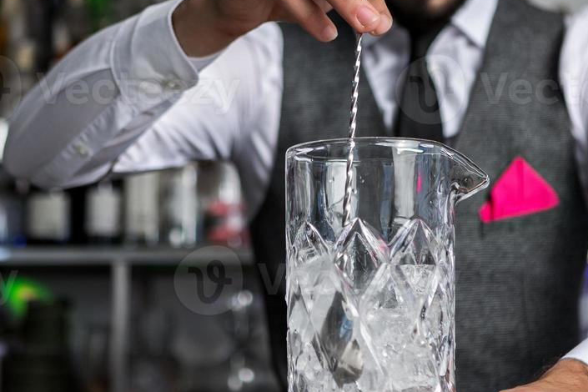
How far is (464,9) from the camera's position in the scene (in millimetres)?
1233

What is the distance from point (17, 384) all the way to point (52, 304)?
175mm

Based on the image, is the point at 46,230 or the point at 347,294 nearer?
the point at 347,294

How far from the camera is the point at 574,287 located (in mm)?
1139

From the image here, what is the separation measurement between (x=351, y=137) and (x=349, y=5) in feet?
0.45

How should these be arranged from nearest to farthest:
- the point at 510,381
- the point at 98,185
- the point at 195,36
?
the point at 195,36, the point at 510,381, the point at 98,185

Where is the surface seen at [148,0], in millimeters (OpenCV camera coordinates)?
(-339, -453, 2384)

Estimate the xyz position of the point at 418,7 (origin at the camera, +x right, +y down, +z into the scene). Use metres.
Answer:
(0.14, -0.22, 1.19)

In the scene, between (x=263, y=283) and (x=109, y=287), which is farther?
(x=109, y=287)

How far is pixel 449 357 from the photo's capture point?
56 centimetres

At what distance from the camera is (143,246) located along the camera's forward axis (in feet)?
7.11

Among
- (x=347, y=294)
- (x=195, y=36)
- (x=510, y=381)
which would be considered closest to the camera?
(x=347, y=294)

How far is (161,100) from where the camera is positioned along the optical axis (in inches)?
37.8

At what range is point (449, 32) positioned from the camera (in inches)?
48.7

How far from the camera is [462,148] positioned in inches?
43.3

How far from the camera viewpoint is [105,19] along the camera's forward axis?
239cm

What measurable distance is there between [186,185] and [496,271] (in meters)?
1.26

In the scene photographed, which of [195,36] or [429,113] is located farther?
[429,113]

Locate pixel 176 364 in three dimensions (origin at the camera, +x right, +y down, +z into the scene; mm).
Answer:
(-251, 356, 2245)

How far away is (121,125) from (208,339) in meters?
1.45

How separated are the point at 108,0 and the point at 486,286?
5.21ft

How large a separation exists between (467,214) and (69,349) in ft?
4.80

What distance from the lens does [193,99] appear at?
120cm
